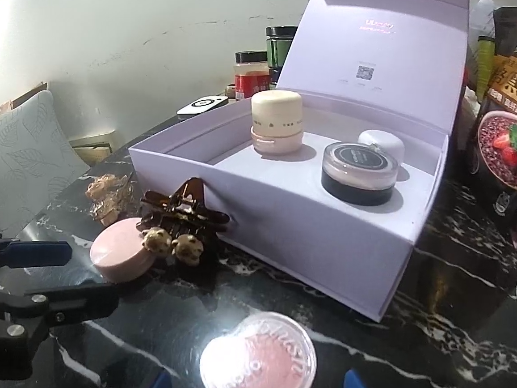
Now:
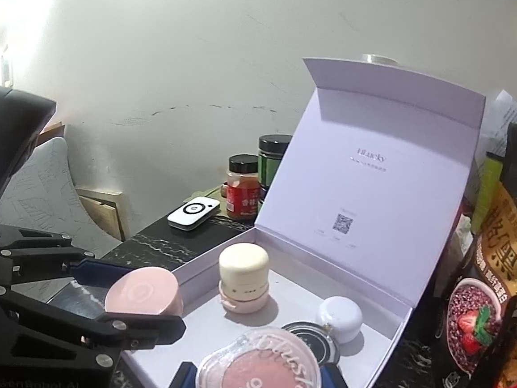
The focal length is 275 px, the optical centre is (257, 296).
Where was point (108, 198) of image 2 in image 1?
[101, 139]
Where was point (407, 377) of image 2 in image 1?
[460, 204]
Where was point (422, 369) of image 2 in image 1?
[470, 202]
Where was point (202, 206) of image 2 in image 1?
[210, 100]
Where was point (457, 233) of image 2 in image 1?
[467, 100]
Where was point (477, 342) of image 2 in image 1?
[516, 153]
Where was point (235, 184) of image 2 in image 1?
[244, 73]
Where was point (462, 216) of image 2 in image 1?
[467, 88]
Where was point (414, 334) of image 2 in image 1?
[452, 176]
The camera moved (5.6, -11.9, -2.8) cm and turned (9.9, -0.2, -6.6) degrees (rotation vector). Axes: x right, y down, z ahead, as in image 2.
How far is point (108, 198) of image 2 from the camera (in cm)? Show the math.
Match in image 1: (101, 139)
Lens distortion: too large to triangulate
Depth by eye ≈ 87.3 cm
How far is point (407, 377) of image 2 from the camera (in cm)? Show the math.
Match in image 1: (460, 204)
Lens distortion: too large to triangulate
Depth by eye ≈ 25.7 cm
